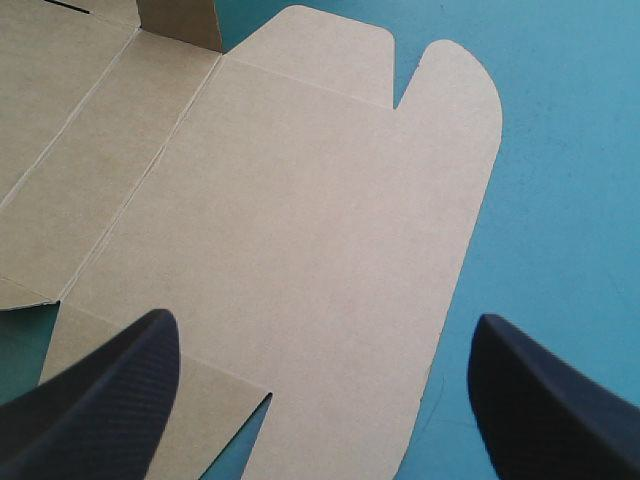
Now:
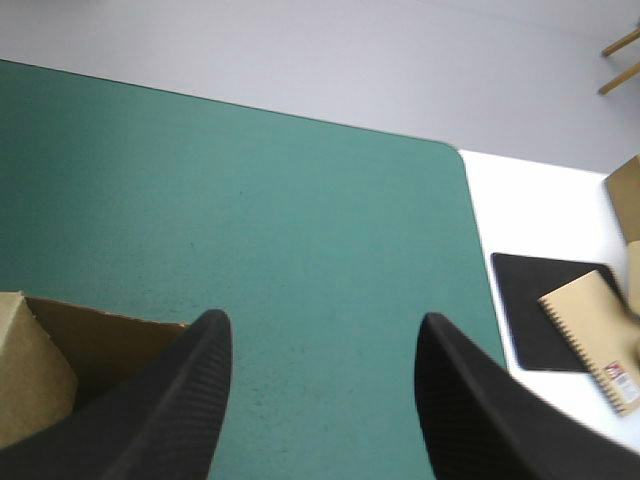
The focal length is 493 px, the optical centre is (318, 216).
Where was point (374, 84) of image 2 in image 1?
out of view
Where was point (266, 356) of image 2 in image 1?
[521, 106]
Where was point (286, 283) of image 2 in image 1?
[548, 49]
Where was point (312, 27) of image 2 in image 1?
out of view
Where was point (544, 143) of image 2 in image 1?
out of view
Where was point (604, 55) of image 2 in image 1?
out of view
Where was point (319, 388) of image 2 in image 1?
[579, 143]
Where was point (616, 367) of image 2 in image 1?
out of view
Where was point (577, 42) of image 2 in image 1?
out of view
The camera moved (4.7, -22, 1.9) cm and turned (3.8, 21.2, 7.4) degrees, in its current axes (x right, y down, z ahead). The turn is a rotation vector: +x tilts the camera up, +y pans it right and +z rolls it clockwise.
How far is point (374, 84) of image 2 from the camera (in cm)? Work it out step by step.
Same point in image 1: out of view, so can't triangulate
Estimated depth ≈ 167.0 cm
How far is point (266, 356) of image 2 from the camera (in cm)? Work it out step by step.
Same point in image 1: (521, 106)
Lens distortion: small
Corrected for the turn = (521, 106) rotated by (-3.8, -21.2, -7.4) degrees = (315, 135)
Parallax in y = 135 − 356 = -221 px
Pixels from centre = 135 − 216 = -81 px
Depth = (focal length × move down − pixels from centre × move ahead) ÷ parallax = (493 × (-22) − (-81) × 1.9) ÷ (-221) = (-10846 − (-153.9)) ÷ (-221) = -10692.1 ÷ (-221) = 48.4 cm
